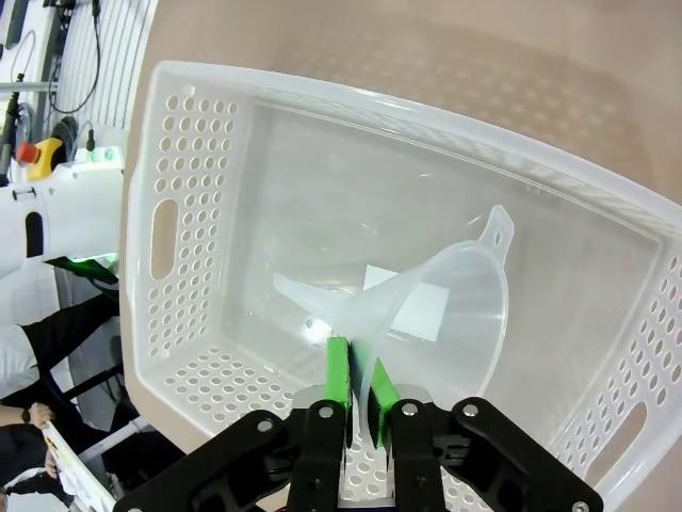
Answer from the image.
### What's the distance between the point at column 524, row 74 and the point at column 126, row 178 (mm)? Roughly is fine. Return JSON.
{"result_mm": 322}

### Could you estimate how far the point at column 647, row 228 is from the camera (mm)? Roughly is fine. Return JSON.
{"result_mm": 151}

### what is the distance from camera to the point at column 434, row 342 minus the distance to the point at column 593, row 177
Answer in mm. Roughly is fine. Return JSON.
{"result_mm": 117}

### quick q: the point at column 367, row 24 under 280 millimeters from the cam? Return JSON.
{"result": true}

